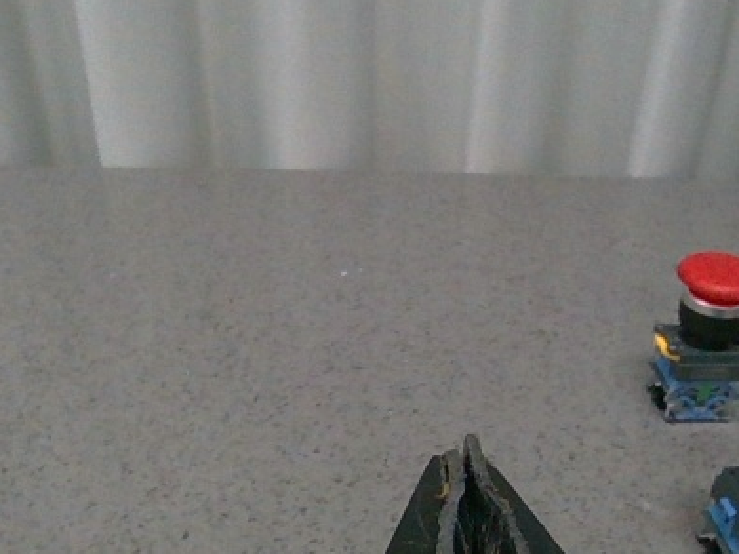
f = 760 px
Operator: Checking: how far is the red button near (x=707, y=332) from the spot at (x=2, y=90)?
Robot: 59.7 cm or so.
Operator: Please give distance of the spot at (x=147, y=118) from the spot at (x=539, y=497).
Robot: approx 48.7 cm
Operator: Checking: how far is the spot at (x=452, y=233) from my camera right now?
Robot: 55.1 cm or so.
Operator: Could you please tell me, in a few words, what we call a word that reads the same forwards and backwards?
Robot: A palindrome
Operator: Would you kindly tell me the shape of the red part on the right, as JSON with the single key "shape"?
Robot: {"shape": "round"}
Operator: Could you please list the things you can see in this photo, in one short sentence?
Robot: I can see a speckled grey surface, a pale curtain-like backdrop, a red push button on a blue and black base, part of another blue and black object, and dark gripper tips.
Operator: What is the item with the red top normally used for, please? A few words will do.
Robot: Pressing to control or stop a machine
